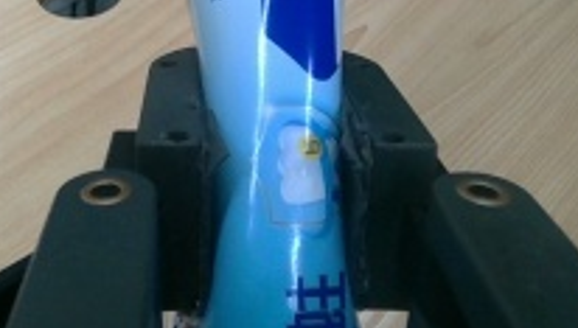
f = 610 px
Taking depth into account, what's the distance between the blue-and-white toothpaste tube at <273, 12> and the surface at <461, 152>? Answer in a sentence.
It's about 23.1 centimeters.
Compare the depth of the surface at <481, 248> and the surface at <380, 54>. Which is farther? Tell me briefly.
Probably the surface at <380, 54>.
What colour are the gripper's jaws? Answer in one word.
Black
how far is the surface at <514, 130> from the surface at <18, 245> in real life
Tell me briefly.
23.8 centimeters
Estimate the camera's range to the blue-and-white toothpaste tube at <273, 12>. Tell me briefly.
Roughly 8.6 centimeters from the viewpoint.
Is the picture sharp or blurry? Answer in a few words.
Slightly blurry and low resolution
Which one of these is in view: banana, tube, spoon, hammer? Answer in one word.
Tube
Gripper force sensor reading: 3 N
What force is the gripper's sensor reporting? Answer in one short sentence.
The gripper's force sensor reads 3 N.
